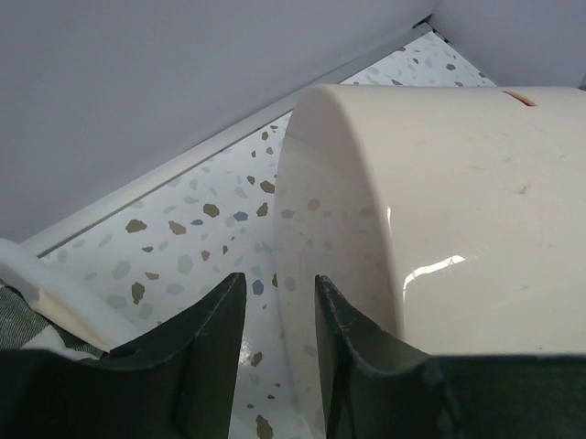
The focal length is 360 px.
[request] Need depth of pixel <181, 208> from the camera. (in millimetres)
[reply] 382 millimetres.
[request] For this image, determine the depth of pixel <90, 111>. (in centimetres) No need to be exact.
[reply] 30 centimetres.
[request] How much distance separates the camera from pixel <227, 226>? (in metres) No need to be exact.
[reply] 0.38 metres.
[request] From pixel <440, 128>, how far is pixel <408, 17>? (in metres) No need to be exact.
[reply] 0.56 metres.
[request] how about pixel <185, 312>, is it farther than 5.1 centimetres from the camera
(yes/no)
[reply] Yes.
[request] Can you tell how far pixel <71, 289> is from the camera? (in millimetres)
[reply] 224 millimetres.
